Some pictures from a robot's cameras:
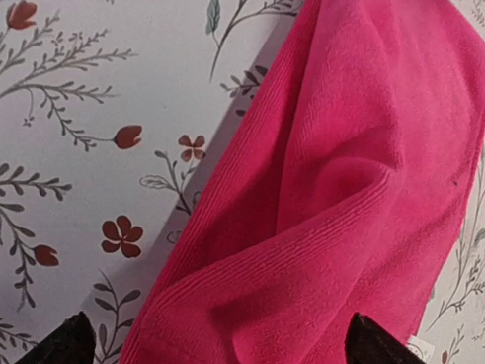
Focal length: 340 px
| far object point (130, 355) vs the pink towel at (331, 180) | The pink towel at (331, 180). |
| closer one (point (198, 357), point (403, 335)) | Point (198, 357). |
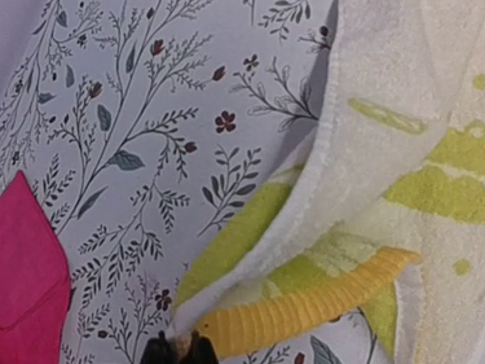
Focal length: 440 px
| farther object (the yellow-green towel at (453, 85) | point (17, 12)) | Point (17, 12). |
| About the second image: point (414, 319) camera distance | 21 cm. |
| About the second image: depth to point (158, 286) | 29 cm. |
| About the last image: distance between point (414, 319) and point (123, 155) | 24 cm. |
